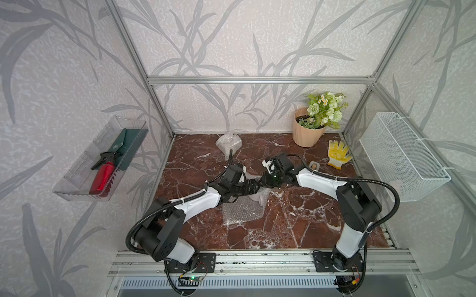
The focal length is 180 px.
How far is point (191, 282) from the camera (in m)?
0.734
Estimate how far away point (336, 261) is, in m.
0.665
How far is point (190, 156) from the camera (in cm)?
111.8
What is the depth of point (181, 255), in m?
0.592
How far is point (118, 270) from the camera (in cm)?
74.0
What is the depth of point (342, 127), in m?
1.231
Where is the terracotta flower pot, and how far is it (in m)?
(300, 133), 1.051 m
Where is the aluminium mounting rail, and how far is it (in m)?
(288, 263), 0.765 m
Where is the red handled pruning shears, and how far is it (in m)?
(104, 168), 0.621 m
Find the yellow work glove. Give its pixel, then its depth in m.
(337, 154), 1.114 m
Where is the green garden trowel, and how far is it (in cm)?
(128, 142), 74.0 cm
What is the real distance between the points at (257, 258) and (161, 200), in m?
0.515
